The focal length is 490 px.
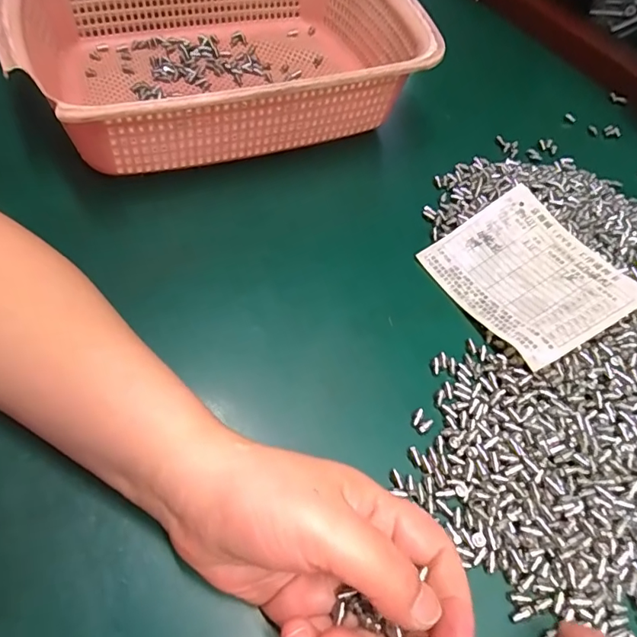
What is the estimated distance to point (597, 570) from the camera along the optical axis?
238mm

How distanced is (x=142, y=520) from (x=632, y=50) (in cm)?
63.1

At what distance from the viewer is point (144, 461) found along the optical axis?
0.645 ft

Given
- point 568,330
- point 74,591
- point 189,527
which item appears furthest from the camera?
point 568,330

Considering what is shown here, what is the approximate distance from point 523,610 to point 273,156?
0.319 meters

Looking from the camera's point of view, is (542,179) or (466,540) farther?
(542,179)

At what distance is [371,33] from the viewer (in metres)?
0.411

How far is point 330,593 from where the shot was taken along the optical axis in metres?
0.204

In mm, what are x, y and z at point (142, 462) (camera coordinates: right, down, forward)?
(-71, 58, 197)

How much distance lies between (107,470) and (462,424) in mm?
182

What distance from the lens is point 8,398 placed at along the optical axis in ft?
0.699

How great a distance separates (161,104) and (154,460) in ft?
0.669

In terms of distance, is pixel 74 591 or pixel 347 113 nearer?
pixel 74 591

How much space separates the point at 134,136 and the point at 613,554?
13.76 inches

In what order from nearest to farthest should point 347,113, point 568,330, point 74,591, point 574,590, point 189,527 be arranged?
point 189,527 → point 74,591 → point 574,590 → point 568,330 → point 347,113

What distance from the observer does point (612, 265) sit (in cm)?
31.7

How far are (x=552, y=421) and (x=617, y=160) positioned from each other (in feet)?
0.885

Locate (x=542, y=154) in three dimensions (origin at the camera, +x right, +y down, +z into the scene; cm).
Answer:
(18.7, -13.8, 41.1)

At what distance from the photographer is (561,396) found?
0.924 ft

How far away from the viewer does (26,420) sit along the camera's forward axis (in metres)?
0.219

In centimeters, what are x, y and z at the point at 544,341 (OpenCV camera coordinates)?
(12.9, 1.3, 28.6)

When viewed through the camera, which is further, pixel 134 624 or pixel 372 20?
pixel 372 20

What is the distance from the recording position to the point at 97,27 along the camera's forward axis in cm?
43.0
